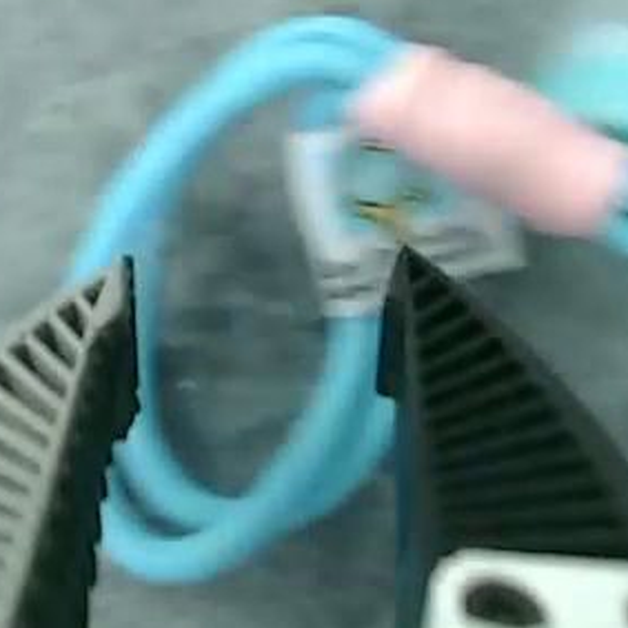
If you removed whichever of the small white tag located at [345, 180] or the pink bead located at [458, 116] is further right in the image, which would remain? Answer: the small white tag
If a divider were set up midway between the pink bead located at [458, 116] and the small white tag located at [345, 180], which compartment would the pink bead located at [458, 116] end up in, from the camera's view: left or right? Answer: right
